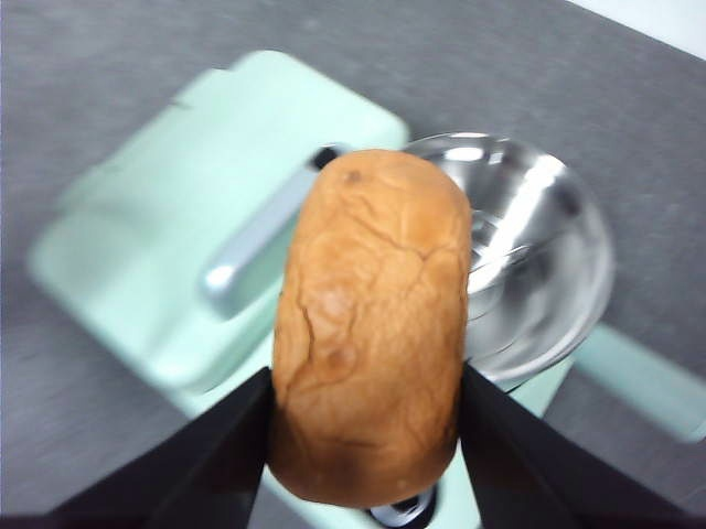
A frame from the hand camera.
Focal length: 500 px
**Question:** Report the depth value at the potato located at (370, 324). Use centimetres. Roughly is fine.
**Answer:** Roughly 10 cm from the viewpoint.

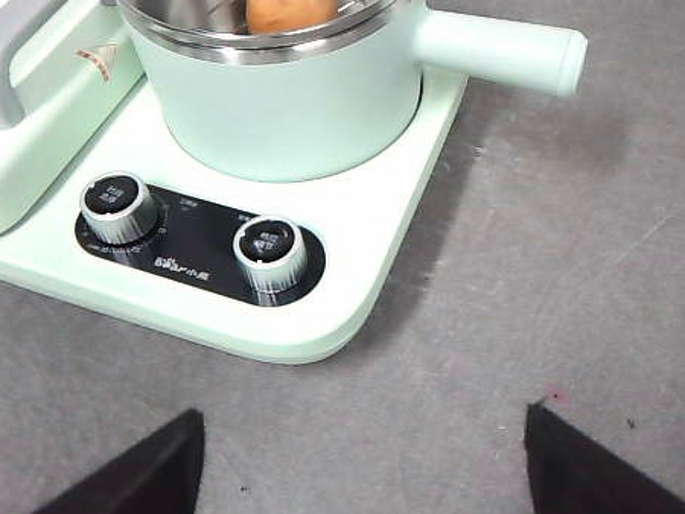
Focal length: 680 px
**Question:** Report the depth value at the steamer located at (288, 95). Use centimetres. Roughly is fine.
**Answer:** Roughly 32 cm from the viewpoint.

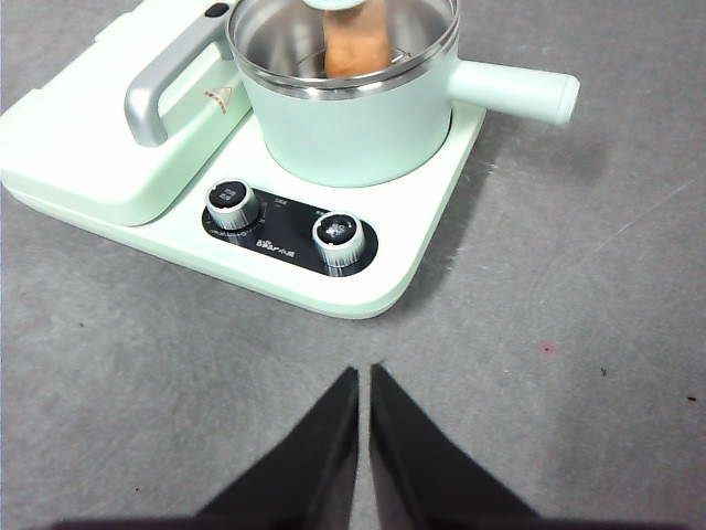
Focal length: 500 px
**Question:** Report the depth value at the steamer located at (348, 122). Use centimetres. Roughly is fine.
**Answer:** Roughly 32 cm from the viewpoint.

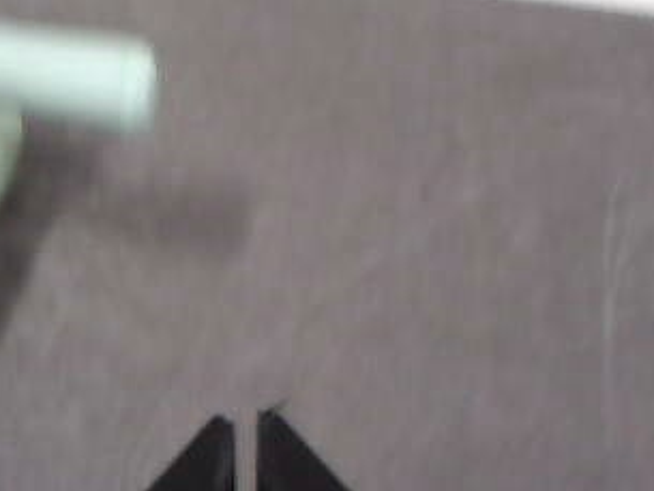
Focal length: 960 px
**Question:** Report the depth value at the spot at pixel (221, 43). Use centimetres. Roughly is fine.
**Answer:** Roughly 60 cm from the viewpoint.

